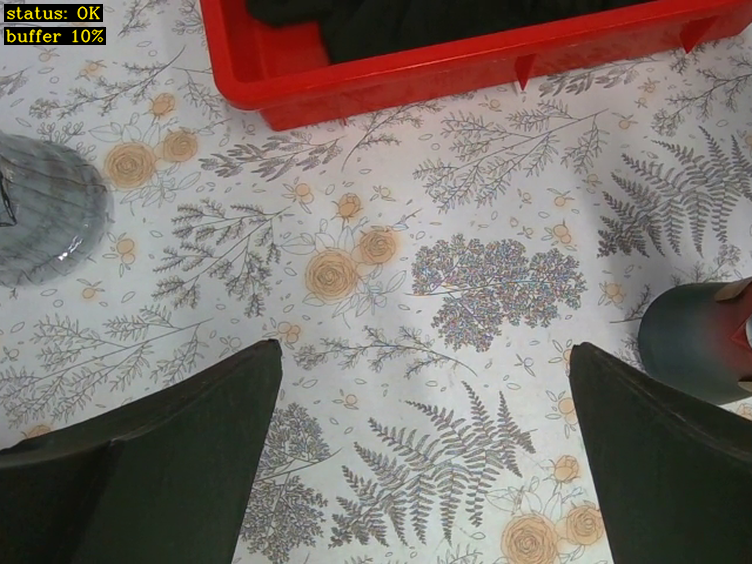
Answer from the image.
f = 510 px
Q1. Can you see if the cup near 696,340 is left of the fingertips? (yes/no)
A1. No

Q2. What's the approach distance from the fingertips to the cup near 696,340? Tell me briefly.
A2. About 9.4 cm.

